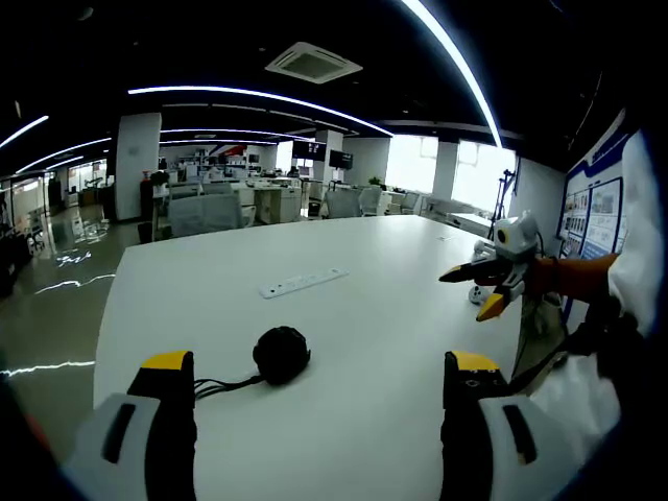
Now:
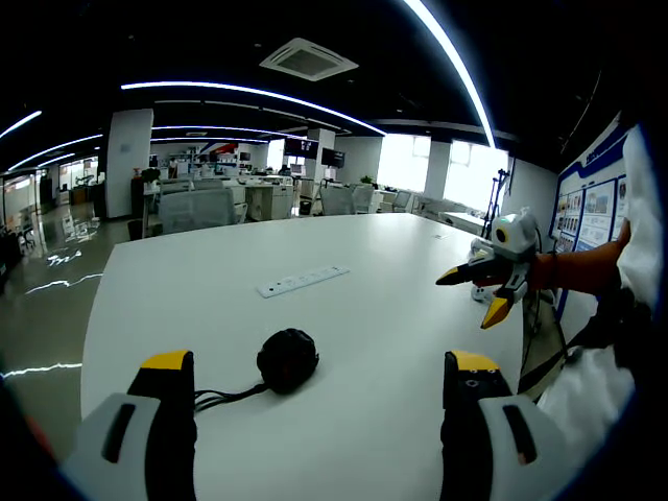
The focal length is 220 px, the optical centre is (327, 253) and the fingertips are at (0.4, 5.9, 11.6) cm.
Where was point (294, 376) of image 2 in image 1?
[288, 369]
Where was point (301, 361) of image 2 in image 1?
[293, 356]
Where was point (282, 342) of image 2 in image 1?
[275, 339]
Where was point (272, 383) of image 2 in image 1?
[267, 376]
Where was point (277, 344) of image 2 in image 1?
[270, 340]
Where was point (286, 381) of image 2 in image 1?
[280, 374]
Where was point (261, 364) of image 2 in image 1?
[257, 358]
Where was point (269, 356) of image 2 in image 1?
[263, 350]
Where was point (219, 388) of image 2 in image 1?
[218, 378]
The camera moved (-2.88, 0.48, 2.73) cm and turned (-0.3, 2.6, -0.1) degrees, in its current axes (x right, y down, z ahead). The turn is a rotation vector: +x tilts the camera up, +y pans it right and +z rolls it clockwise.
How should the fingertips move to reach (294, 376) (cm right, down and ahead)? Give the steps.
In image 1: (288, 369)
Lens distortion: too large to triangulate
Depth by eye ≈ 27.6 cm
Right of the camera ≈ -4.6 cm
Down from the camera ≈ 17.5 cm
From the fingertips = (right, down, depth) - fingertips = (-4.6, 17.5, 27.6) - (0.4, 5.9, 11.6) = (-5.0, 11.6, 16.0) cm
Between the fingers? no
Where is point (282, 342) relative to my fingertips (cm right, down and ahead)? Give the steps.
In image 1: (275, 339)
Lens distortion: small
With the camera's turn undone = (275, 339) rotated by (0.3, -2.6, 0.1) degrees = (264, 339)
Parallax in x = 264 - 282 = -18 px
Pixels from centre = 264 - 327 = -63 px
Depth = (focal length · move right - pixels from centre · move ahead) / parallax = (220 · (-2.88) - (-63) · 2.73) / (-18) = (-633.6 - (-171.99)) / (-18) = -461.61 / (-18) = 25.6 cm
Right of the camera ≈ -5.6 cm
Down from the camera ≈ 11.3 cm
From the fingertips = (right, down, depth) - fingertips = (-5.6, 11.3, 25.6) - (0.4, 5.9, 11.6) = (-6.0, 5.4, 14.0) cm
Between the fingers? no
